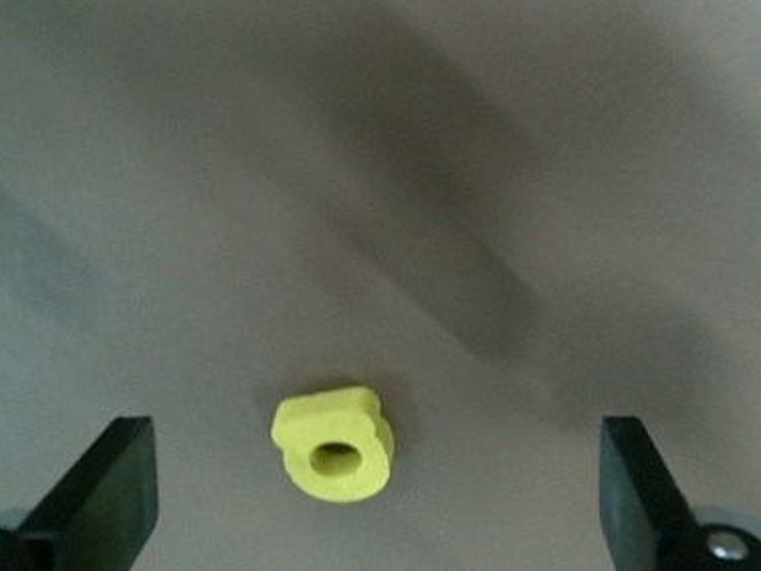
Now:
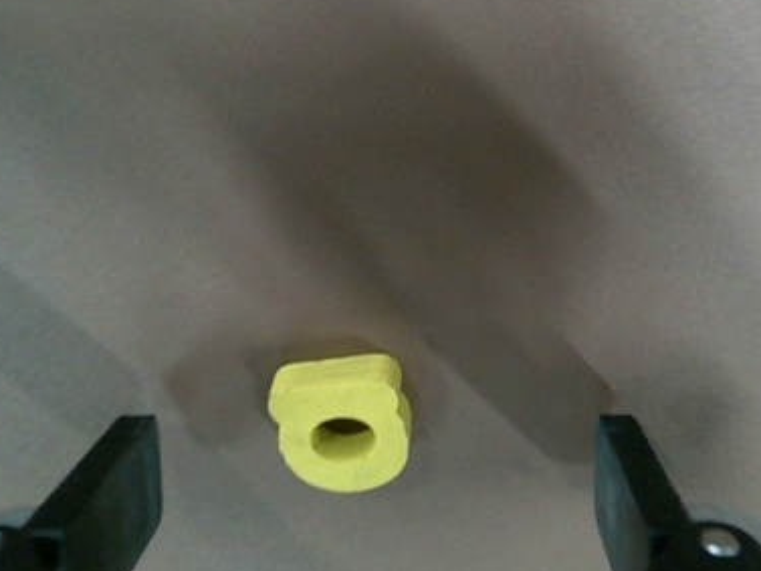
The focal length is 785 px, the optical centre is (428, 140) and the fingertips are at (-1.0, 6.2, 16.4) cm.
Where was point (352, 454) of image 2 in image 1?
[345, 471]
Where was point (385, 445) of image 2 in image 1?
[370, 463]
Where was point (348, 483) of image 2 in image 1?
[343, 494]
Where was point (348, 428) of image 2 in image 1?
[340, 449]
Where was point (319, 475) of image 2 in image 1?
[318, 488]
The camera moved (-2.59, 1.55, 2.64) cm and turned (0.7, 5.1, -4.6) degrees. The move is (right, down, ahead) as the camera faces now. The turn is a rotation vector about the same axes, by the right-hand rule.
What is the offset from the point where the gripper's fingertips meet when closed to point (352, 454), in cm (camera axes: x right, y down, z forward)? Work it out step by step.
Same point in image 1: (345, 471)
Lens distortion: small
With the camera's turn undone = (345, 471) rotated by (-0.7, -5.1, 4.6) degrees = (246, 477)
Parallax in x = 246 - 352 = -106 px
Pixels from centre = 246 - 428 = -182 px
Depth = (focal length * move right - pixels from centre * move ahead) / parallax = (785 * (-2.59) - (-182) * 2.64) / (-106) = (-2033.15 - (-480.48)) / (-106) = -1552.67 / (-106) = 14.6 cm
Right of the camera = (x - centre x) * depth / focal length = (352 - 428) * 14.6 / 785 = -1.4 cm
Down from the camera = (y - centre y) * depth / focal length = (454 - 140) * 14.6 / 785 = 5.8 cm
Offset = (right, down, depth) - fingertips = (-1.4, 5.8, 14.6) - (-1.0, 6.2, 16.4) = (-0.4, -0.4, -1.8) cm
Would closing now pinch that exact spot? yes
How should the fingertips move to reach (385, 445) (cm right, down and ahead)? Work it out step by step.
Same point in image 1: (370, 463)
Lens distortion: small
With the camera's turn undone = (370, 463) rotated by (-0.7, -5.1, 4.6) degrees = (272, 470)
Parallax in x = 272 - 385 = -113 px
Pixels from centre = 272 - 428 = -156 px
Depth = (focal length * move right - pixels from centre * move ahead) / parallax = (785 * (-2.59) - (-156) * 2.64) / (-113) = (-2033.15 - (-411.84)) / (-113) = -1621.31 / (-113) = 14.3 cm
Right of the camera = (x - centre x) * depth / focal length = (385 - 428) * 14.3 / 785 = -0.8 cm
Down from the camera = (y - centre y) * depth / focal length = (445 - 140) * 14.3 / 785 = 5.6 cm
Offset = (right, down, depth) - fingertips = (-0.8, 5.6, 14.3) - (-1.0, 6.2, 16.4) = (0.2, -0.6, -2.1) cm
Would closing now pinch that exact spot? yes
